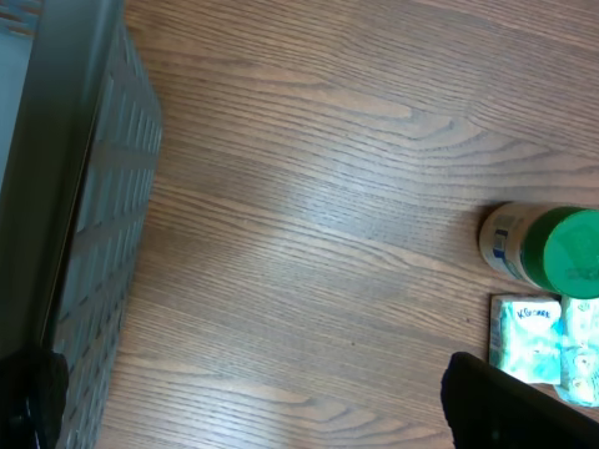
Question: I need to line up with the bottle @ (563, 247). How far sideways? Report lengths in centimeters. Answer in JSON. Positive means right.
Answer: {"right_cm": 22.3}

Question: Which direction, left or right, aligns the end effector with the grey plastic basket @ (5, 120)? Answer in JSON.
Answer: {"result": "left"}

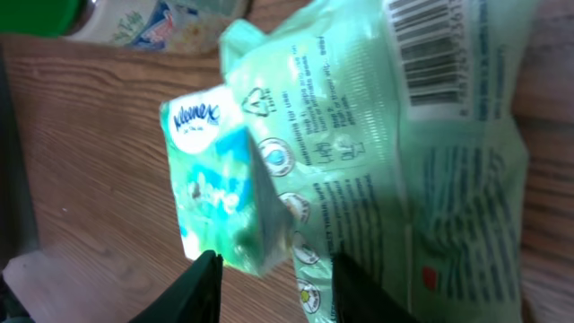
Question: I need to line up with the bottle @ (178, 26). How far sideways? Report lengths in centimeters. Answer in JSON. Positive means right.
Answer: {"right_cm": -3.9}

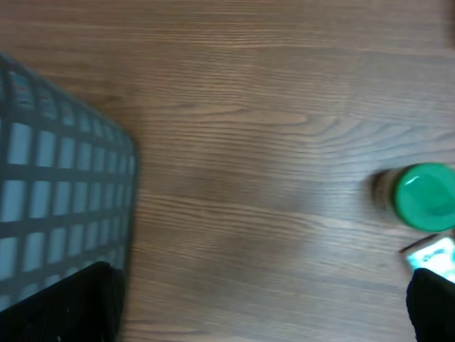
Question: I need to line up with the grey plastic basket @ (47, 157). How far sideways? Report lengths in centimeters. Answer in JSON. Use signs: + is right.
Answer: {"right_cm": -15.4}

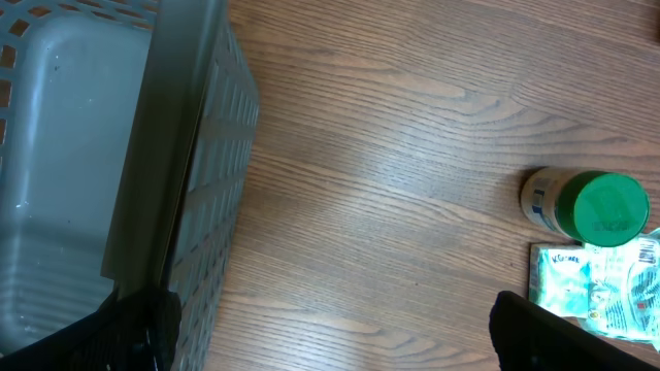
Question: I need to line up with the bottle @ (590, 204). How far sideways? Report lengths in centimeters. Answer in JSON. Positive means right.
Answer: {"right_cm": 22.3}

